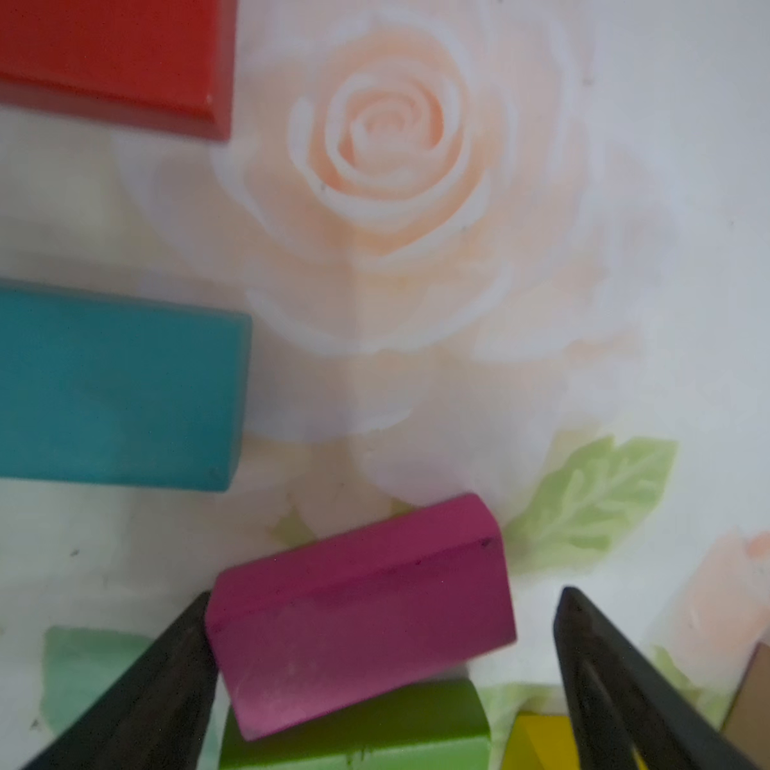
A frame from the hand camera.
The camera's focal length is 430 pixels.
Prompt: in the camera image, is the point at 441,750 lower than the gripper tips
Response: yes

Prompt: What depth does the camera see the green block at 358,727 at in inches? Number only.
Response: 4

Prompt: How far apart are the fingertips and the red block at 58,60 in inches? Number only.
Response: 4

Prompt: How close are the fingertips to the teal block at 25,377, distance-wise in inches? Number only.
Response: 3

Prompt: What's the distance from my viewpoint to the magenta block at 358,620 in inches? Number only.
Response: 3

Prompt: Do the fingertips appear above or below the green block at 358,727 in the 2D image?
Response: above

